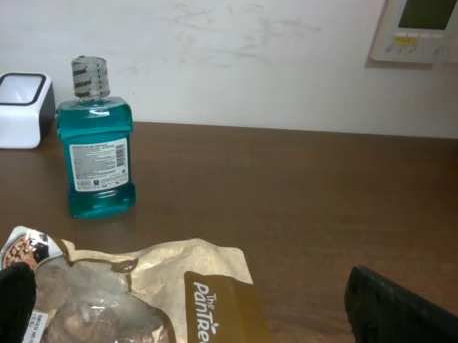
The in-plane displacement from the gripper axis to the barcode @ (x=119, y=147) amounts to 7.5 centimetres left and 5.8 centimetres down.
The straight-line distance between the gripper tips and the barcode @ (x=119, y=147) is 26.5 centimetres.
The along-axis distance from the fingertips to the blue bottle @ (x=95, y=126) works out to 23.3 centimetres.
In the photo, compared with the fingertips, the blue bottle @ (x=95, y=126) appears higher.
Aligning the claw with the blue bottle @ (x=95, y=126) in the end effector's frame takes 9.4 centimetres left and 3.0 centimetres down.
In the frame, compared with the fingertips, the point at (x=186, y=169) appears higher.
